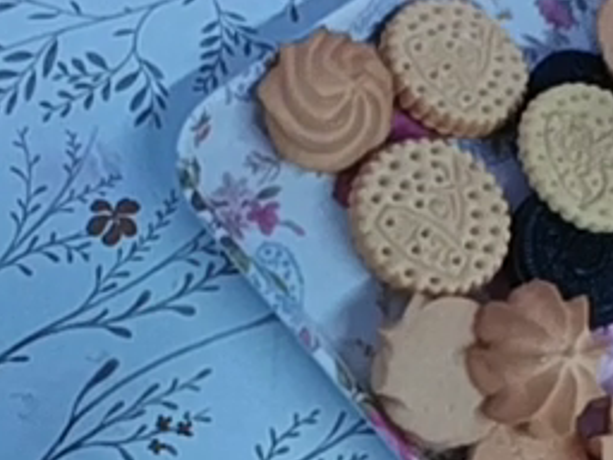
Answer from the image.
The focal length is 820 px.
(1) If one sentence says the golden cookie located at (x=427, y=204) is not left of centre and another says the golden cookie located at (x=427, y=204) is not right of centre, which sentence is correct, the second or the first?
Solution: the first
(2) Which is nearer the right edge of the frame, the golden cookie located at (x=427, y=204) or the flower-shaped cookie located at (x=532, y=360)?
Solution: the flower-shaped cookie
